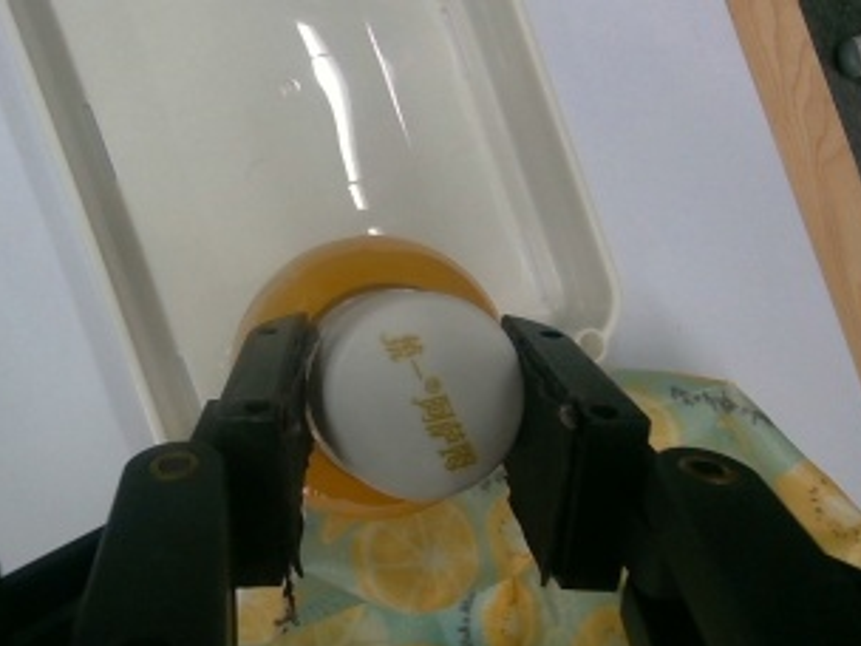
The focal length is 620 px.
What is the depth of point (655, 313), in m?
0.32
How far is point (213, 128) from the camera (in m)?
0.27
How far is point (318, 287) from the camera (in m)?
0.13
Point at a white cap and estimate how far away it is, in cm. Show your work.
Pixel: (414, 378)
Opposite edges: (314, 375), (520, 414)
Size in the image = sqrt((520 - 314)**2 + (414 - 375)**2) = 210 px
Real size ~ 3.2 cm
Distance = focal length * real size / size in the image = 620 * 3.2 / 210 = 9.4 cm
